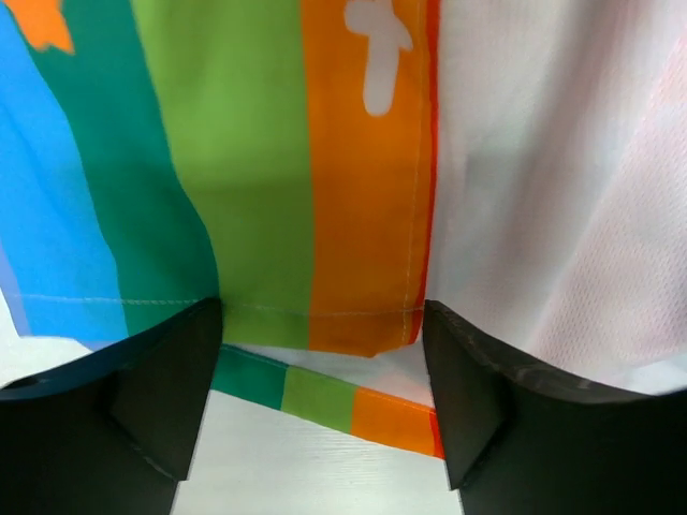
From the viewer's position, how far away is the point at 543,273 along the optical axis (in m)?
0.154

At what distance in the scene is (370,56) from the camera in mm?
105

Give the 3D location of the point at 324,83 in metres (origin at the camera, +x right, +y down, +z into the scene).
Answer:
(-0.003, -0.046, 0.107)

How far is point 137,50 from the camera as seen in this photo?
101 mm

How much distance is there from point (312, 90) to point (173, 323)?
7.3 centimetres

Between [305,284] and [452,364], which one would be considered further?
[305,284]

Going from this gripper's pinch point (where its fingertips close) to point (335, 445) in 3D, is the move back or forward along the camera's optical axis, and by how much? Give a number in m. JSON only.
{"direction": "forward", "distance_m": 0.079}

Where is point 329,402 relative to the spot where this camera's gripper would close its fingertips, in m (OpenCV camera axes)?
(0.002, 0.047, 0.041)

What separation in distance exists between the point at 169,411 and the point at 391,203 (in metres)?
0.084

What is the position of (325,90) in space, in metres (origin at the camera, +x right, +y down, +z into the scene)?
(-0.002, -0.044, 0.108)

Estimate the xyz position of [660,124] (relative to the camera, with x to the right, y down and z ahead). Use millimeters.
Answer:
(90, -38, 115)

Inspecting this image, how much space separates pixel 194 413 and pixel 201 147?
7.6 cm

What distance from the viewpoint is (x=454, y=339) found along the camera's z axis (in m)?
0.106

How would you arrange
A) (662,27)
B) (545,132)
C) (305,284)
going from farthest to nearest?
(305,284) → (545,132) → (662,27)

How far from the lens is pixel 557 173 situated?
0.130 metres

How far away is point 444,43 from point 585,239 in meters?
0.083

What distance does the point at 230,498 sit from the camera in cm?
27.2

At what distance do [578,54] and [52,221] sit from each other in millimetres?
160

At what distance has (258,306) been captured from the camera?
15.1cm

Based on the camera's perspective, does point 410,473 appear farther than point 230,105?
Yes

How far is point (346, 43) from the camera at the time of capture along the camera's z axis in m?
0.102

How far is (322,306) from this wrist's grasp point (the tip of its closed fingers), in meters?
0.001

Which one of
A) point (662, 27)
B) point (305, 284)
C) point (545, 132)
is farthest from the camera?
point (305, 284)

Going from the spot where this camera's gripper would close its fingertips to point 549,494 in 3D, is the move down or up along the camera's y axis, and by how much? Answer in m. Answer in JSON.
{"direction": "down", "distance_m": 0.020}

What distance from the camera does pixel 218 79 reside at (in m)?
0.105

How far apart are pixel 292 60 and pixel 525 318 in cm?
12.9

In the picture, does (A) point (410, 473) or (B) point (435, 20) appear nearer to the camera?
(B) point (435, 20)
